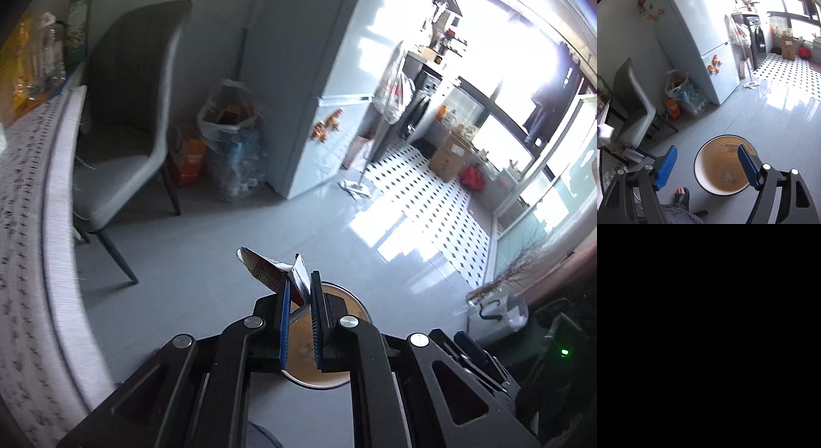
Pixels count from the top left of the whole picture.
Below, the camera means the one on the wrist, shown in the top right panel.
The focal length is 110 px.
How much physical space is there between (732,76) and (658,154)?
1.164 m

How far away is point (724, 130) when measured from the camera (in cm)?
93.0

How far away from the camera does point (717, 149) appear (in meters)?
0.473

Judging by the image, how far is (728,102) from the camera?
3.766ft

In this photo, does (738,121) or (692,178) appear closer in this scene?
(692,178)

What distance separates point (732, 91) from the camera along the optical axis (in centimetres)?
122.5

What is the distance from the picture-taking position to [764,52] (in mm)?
1458

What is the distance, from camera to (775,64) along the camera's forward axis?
1409 millimetres

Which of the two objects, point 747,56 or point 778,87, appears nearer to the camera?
point 778,87

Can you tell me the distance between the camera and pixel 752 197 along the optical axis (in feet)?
1.589

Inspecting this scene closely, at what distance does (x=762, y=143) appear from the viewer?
28.87 inches

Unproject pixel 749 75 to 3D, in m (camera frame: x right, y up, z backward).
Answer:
(0.565, 0.514, -1.349)

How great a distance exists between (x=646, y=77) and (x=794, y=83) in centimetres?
180.8

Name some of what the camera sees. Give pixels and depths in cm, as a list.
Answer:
- waste bin [724, 165]: 52.7 cm
- small crumpled scrap [730, 177]: 47.2 cm
- fridge [712, 56]: 83.6 cm
- grey chair [637, 110]: 84.2 cm

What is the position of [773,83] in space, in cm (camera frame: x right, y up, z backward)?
(81.3, 36.8, -112.9)

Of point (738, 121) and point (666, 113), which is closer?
point (738, 121)

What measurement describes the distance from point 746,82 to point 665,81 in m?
1.009

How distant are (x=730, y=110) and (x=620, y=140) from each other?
1.099m
